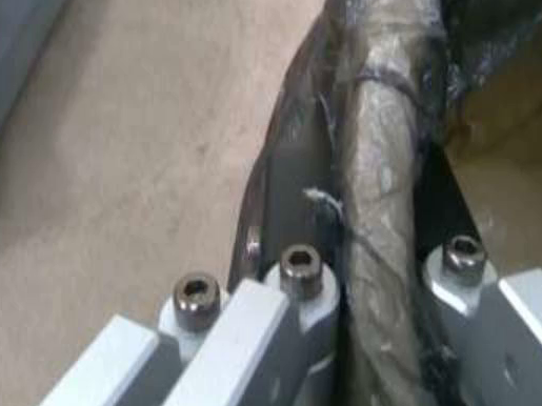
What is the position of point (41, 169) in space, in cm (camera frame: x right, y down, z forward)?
(-27.8, -3.1, 62.6)

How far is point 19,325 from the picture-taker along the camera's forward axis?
1.762 ft

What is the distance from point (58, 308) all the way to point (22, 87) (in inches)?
10.68

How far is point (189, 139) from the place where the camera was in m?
0.65

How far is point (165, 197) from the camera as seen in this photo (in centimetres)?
60.7

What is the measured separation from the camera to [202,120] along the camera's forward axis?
66.1cm

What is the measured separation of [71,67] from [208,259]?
12.28 inches

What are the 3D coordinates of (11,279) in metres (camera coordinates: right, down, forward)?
(-0.278, 0.061, 0.560)

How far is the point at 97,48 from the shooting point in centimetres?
72.4

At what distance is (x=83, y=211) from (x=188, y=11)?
292 mm

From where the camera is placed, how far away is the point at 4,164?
0.63 meters

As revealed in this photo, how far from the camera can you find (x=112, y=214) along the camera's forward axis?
1.958 ft

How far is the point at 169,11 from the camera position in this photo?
761mm

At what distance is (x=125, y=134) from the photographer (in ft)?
2.14

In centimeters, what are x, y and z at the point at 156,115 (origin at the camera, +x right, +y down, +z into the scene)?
(-14.8, -8.6, 66.6)
